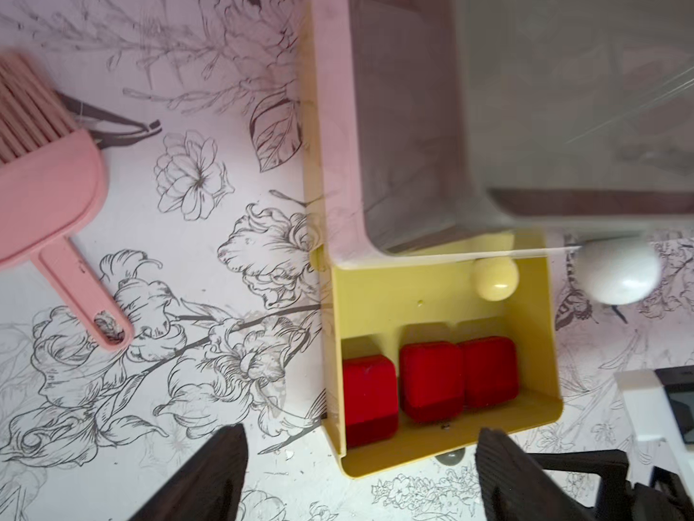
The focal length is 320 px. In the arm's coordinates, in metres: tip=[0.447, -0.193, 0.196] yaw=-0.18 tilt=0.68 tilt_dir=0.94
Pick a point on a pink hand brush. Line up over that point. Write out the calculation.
Pink hand brush: at (15, 184)
Spot straight below the gripper: (291, 359)
Gap right in the image ≈ -0.183 m
Gap up in the image ≈ 0.115 m
Image right, in the arm's axes = (cos(yaw), sin(yaw)) = (cos(-0.18), sin(-0.18)) = (0.984, -0.179)
Image up, in the arm's axes = (-sin(yaw), cos(yaw)) = (0.179, 0.984)
Move = gap right × image right + gap up × image up = -0.183 × (0.984, -0.179) + 0.115 × (0.179, 0.984) = (-0.159, 0.146) m
Target = tip + move = (0.447, -0.193) + (-0.159, 0.146) = (0.288, -0.047) m
Length of the move = √((-0.159)² + 0.146²) = 0.216 m
Already lined up (within 0.02 m)? 0.216 ≥ 0.02, so no
